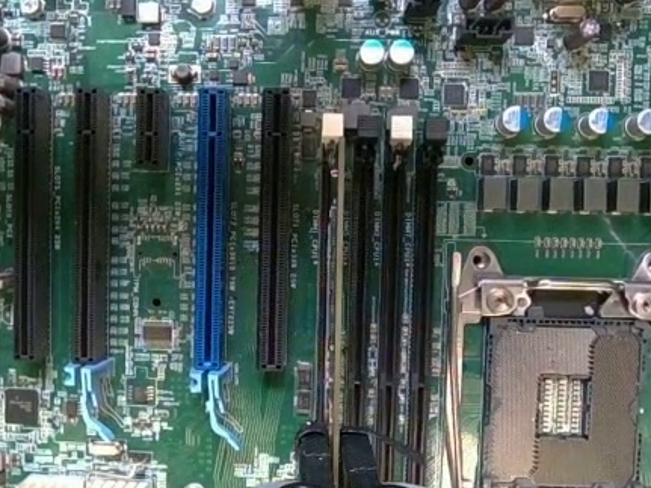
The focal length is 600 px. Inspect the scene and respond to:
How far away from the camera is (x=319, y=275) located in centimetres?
19.6

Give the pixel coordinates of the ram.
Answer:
[337,278]

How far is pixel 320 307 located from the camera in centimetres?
19.6

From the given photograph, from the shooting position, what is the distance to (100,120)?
0.631 feet

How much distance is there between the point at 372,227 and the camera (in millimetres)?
195

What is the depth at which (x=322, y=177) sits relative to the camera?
0.641 ft

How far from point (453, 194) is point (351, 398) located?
0.075 meters

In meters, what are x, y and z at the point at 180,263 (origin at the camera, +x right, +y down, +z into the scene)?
(-0.049, 0.007, 0.197)

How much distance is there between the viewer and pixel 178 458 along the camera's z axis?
196mm

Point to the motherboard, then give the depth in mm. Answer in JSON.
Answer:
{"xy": [159, 278], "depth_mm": 197}

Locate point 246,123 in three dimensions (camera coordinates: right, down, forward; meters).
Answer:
(-0.026, -0.040, 0.198)

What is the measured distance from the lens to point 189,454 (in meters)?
0.196

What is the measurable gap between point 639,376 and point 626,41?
0.108 metres

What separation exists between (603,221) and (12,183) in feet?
0.644

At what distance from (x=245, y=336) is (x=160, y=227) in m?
0.046

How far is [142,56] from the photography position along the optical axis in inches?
7.76

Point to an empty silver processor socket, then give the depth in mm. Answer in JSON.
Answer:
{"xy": [561, 405], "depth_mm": 197}
